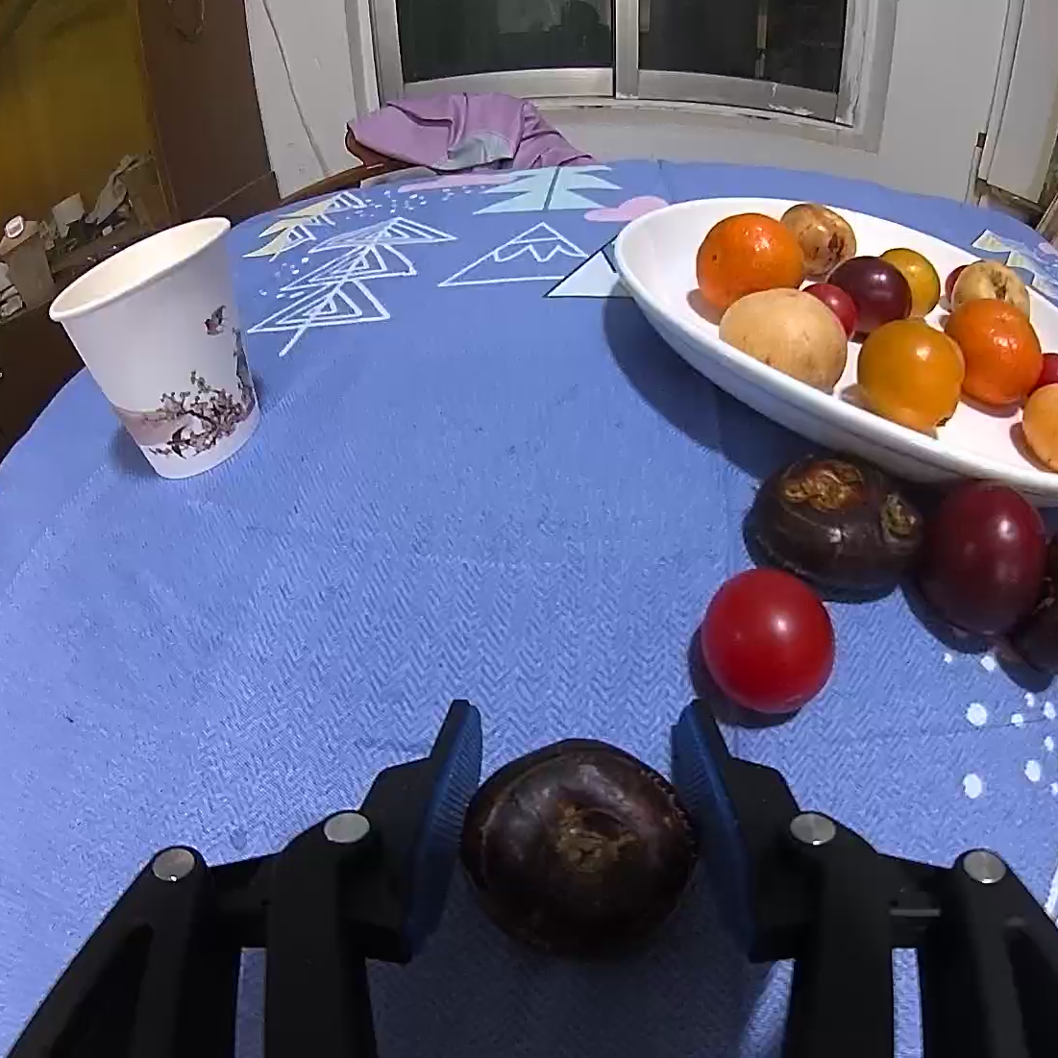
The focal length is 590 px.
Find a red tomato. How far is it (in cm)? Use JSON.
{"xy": [768, 639], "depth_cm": 11.4}
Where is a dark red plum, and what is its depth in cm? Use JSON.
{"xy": [984, 553], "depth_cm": 12.0}
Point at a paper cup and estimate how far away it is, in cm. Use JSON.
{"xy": [159, 348], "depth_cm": 14.8}
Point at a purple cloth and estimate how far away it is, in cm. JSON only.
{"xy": [461, 132], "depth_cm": 77.9}
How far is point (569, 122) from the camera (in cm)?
100.6
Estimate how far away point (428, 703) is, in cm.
13.1
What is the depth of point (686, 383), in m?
0.211
